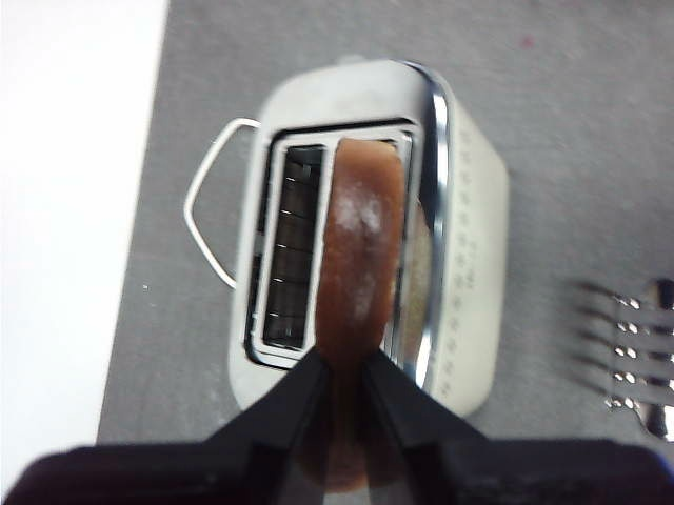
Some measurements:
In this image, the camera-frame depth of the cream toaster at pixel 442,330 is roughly 29 cm.
